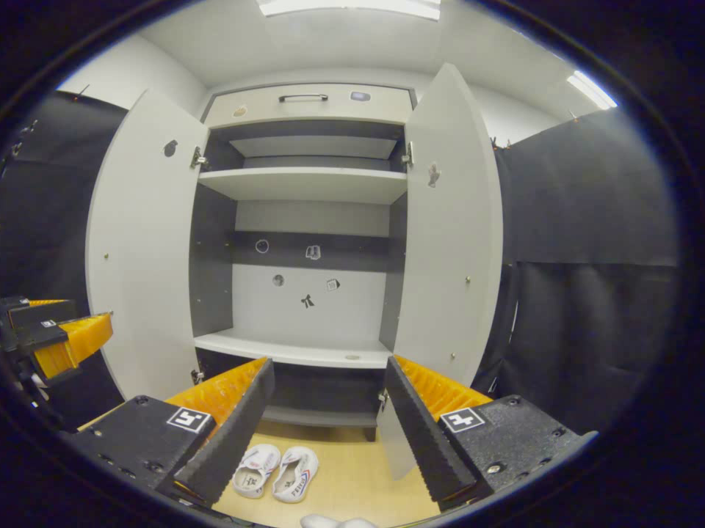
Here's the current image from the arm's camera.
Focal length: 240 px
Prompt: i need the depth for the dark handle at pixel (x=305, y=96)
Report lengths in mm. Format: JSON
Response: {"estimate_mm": 408}

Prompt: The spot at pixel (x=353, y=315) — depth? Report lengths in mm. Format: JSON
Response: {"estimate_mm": 732}

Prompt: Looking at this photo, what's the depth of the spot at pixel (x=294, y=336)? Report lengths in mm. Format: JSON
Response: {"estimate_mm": 724}

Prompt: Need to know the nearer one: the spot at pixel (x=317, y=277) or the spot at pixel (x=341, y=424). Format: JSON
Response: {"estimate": "spot at pixel (x=341, y=424)"}

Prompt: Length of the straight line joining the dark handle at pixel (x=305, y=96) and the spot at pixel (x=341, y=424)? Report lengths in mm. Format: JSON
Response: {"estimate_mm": 895}

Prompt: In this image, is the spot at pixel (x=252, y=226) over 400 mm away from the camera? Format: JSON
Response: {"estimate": true}

